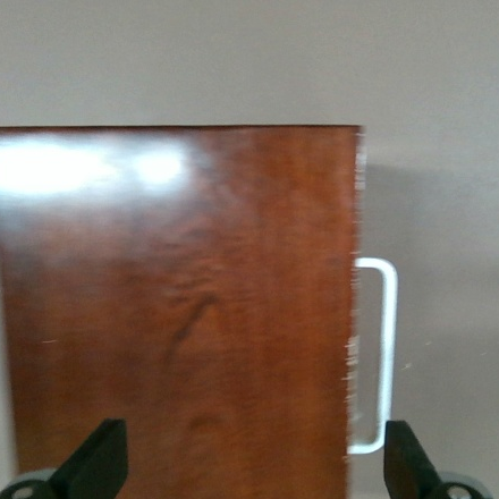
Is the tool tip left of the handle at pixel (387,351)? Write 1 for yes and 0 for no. 1
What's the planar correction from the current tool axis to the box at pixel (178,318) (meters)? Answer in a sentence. The sideways and vertical offset from the gripper's axis to the box at pixel (178,318) is 0.062 m to the left and 0.021 m up.
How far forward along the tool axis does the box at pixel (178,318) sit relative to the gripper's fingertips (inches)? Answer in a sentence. In the gripper's forward direction, the gap from the tips to the box at pixel (178,318) measures 5.7 in.
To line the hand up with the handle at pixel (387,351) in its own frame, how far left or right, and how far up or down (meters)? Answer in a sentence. To line the gripper up with the handle at pixel (387,351) in its own frame, it should move 0.133 m to the right and 0.056 m down.
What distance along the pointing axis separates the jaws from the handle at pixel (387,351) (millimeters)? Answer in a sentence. The forward offset of the handle at pixel (387,351) from the gripper's fingertips along the tool axis is 350 mm.
